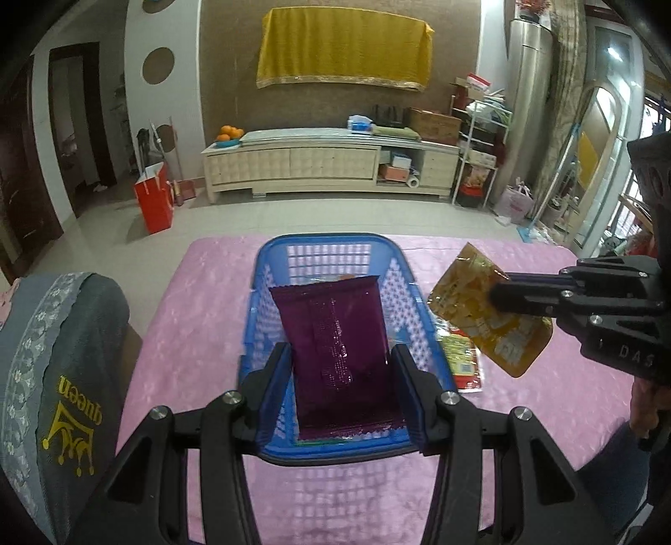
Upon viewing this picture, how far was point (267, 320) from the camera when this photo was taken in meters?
0.287

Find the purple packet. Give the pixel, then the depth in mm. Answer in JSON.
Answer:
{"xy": [337, 349], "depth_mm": 114}

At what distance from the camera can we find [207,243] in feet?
1.711

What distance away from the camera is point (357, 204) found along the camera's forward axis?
62.52 inches

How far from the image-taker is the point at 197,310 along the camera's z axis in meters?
0.387

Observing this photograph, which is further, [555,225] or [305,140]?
[555,225]

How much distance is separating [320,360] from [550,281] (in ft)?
0.430

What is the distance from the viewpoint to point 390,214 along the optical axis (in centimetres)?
153.0

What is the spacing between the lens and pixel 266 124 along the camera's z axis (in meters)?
1.563

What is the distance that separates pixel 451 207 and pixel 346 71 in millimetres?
1215

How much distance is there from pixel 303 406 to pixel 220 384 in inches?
9.81

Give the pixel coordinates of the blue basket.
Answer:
(264,310)

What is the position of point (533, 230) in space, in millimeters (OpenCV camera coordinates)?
(1512, -391, 1557)

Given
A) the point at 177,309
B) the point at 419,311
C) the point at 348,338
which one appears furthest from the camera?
the point at 177,309

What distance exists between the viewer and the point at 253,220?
1414 millimetres

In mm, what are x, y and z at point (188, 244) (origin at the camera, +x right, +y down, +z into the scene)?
(-834, -202, 1243)

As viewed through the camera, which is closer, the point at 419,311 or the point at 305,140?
the point at 419,311

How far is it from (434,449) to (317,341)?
7.0cm

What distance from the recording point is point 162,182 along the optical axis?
122.4 cm
